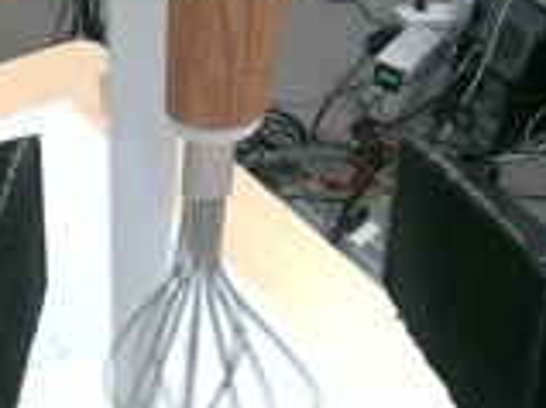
Q1. How far away does the point at (362, 224) sit from the point where this was shot, in metres?
A1. 1.47

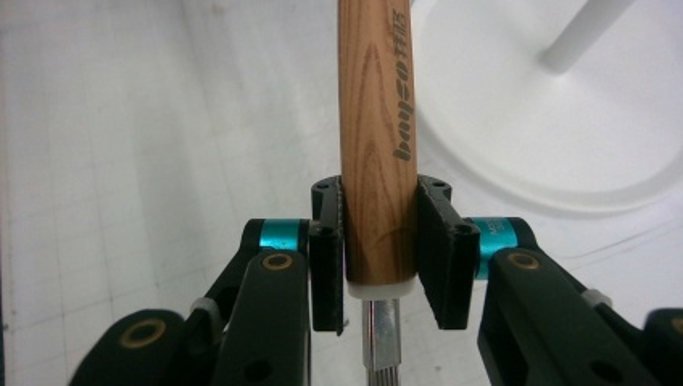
Q2. How far away does the wooden handle near (376, 127) sit from the point where this was shot, in metres?
A2. 0.09

